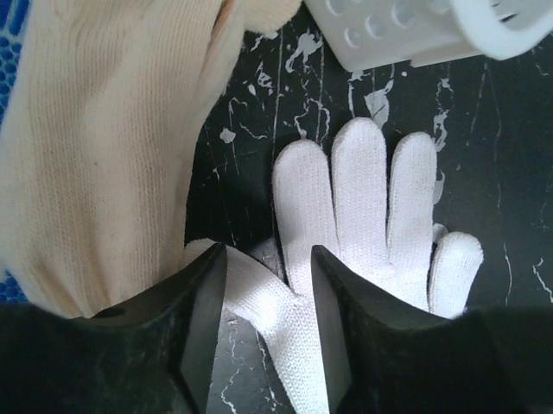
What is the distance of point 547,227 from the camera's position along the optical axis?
23.6cm

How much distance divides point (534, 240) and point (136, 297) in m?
0.264

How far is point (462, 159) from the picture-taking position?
0.198m

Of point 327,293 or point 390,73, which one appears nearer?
point 327,293

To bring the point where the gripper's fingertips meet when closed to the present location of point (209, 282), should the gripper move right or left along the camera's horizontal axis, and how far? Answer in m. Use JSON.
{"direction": "left", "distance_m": 0.020}

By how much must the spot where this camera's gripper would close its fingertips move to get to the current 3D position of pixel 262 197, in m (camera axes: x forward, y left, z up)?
(0.012, 0.003, 0.024)

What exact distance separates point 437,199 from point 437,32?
12.0 centimetres

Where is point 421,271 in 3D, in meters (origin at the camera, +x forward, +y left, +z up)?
(0.192, -0.086, -0.035)

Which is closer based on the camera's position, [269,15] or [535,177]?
[269,15]

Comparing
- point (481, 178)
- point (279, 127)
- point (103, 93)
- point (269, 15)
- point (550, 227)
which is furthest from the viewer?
point (550, 227)

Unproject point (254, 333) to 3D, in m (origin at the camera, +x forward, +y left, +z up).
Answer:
(0.173, 0.008, -0.063)

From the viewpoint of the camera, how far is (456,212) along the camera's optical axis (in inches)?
8.05

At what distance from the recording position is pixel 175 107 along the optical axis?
4.25 inches

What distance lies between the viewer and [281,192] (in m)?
0.157

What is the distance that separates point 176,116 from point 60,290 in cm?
6.8

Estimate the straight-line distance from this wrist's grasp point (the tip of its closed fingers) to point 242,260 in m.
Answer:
0.015

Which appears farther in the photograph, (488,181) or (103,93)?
(488,181)

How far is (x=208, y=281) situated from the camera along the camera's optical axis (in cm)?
11.2

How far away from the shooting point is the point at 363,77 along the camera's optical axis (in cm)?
16.7

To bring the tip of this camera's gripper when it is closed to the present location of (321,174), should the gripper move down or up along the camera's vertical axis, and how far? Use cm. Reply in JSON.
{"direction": "up", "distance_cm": 3.5}

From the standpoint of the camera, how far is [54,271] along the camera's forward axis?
107 mm

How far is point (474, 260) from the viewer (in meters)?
0.199

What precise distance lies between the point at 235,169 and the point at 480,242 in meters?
0.169

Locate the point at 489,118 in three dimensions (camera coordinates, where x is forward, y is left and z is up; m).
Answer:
(0.200, -0.131, 0.055)

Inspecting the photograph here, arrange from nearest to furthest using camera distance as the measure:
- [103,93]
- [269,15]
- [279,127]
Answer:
[103,93] → [269,15] → [279,127]

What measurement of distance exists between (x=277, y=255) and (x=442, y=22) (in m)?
0.116

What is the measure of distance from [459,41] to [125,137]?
0.102 meters
